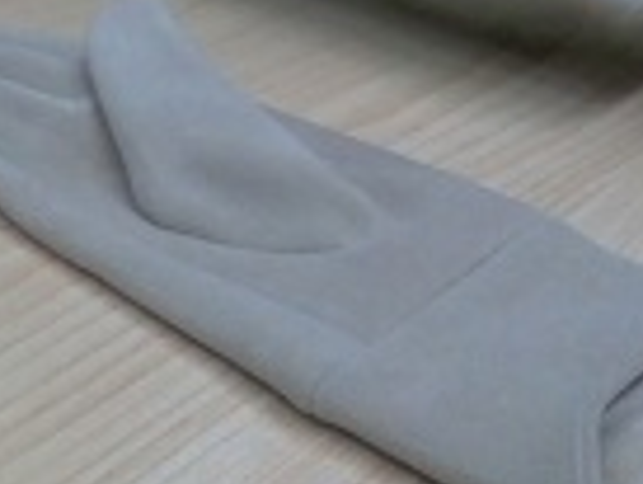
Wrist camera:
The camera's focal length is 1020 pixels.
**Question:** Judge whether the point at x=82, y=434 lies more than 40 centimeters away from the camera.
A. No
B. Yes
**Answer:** A

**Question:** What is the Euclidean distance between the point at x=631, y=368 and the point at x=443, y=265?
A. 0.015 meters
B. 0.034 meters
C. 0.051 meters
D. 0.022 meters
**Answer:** C

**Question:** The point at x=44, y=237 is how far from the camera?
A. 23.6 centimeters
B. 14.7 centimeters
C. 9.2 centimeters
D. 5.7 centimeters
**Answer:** A

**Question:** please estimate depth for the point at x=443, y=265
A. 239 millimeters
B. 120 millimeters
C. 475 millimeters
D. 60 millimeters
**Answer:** A

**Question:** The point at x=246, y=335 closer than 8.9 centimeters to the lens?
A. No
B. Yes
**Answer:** A

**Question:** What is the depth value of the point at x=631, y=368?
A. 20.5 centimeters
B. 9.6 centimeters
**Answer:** A

